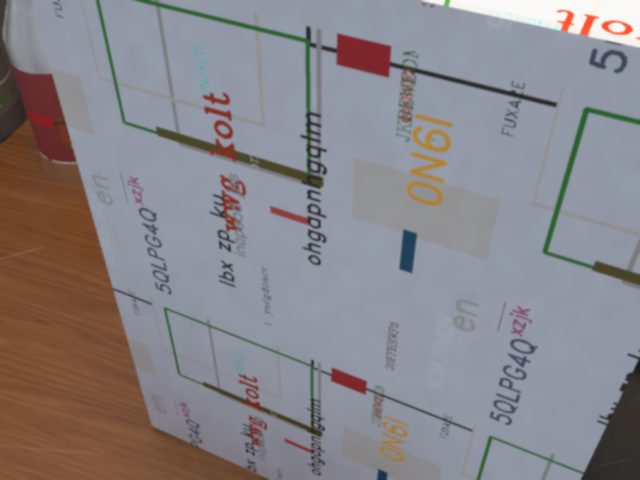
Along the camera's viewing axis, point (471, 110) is 15 cm out.
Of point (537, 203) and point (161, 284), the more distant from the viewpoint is point (161, 284).
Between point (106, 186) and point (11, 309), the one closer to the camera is point (106, 186).
